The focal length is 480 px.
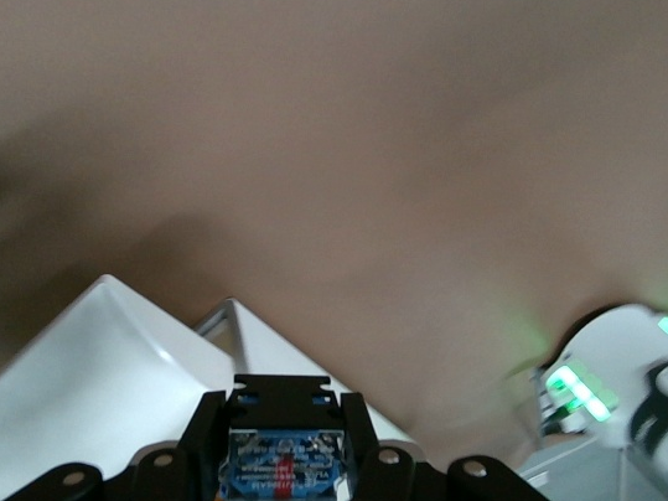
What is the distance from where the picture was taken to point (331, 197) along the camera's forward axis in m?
0.43

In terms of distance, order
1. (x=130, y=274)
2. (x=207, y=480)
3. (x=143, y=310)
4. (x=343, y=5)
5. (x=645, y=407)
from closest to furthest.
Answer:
1. (x=207, y=480)
2. (x=143, y=310)
3. (x=343, y=5)
4. (x=130, y=274)
5. (x=645, y=407)

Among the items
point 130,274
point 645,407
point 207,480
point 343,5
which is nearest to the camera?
point 207,480

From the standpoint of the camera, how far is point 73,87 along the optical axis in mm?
325

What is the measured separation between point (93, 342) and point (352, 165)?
0.816ft

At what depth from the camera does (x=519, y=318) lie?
589mm

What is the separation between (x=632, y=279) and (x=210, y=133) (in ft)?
1.80

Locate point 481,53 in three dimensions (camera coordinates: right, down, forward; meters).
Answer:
(0.124, -0.165, 0.403)

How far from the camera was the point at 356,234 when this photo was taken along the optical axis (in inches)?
17.98

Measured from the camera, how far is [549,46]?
1.370 feet

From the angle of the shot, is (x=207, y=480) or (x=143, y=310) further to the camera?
(x=143, y=310)

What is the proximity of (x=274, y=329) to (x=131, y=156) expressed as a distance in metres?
0.22

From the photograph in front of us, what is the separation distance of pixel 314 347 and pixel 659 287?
469 mm

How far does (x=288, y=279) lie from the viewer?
0.46 meters

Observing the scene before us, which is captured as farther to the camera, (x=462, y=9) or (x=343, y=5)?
(x=462, y=9)

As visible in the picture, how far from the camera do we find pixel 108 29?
0.31m

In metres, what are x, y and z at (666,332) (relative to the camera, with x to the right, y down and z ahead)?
(0.421, 0.105, 0.623)

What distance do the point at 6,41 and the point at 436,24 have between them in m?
0.31

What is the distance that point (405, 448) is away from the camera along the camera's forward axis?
5.02 inches

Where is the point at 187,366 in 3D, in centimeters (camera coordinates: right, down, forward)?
(-9.7, 7.6, 31.4)

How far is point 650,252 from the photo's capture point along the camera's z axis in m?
0.60

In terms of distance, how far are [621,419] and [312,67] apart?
523 millimetres

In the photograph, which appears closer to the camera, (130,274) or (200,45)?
(200,45)
